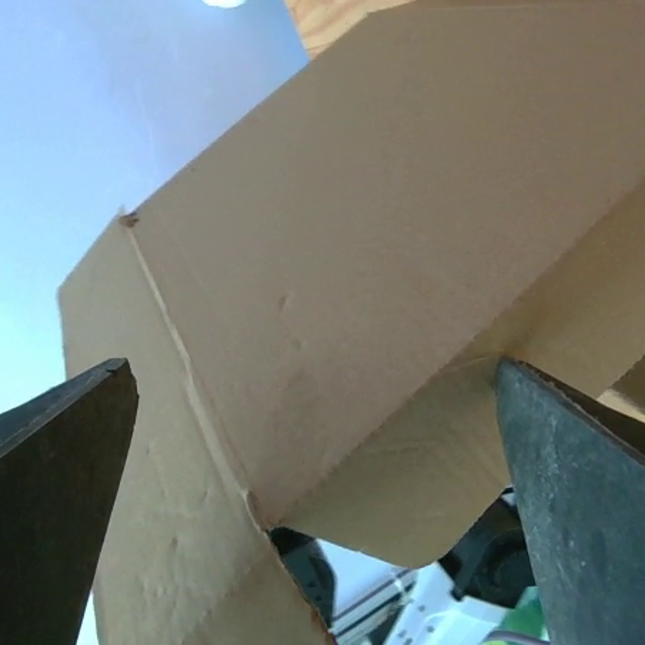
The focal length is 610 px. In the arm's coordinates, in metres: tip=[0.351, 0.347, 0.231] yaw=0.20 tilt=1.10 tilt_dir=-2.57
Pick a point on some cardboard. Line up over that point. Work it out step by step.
Cardboard: pixel (497, 189)
Going straight down, the gripper lands at: (356, 338)
Gap right in the image ≈ -0.017 m (measured in the arm's xy plane; from this camera angle, the point appears right of the landing spot)
Gap up in the image ≈ 0.003 m
Image right, in the arm's axes = (cos(yaw), sin(yaw)) = (cos(0.20), sin(0.20)) = (0.980, 0.199)
Image up, in the arm's axes = (-sin(yaw), cos(yaw)) = (-0.199, 0.980)
Move = gap right * image right + gap up * image up = -0.017 * (0.980, 0.199) + 0.003 * (-0.199, 0.980) = (-0.017, 0.000) m
Goal = tip + move = (0.351, 0.347) + (-0.017, 0.000) = (0.334, 0.347) m
Length of the move = sqrt((-0.017)^2 + 0.000^2) = 0.017 m
Lined up to begin with (within 0.02 m)? 0.017 < 0.02, so yes
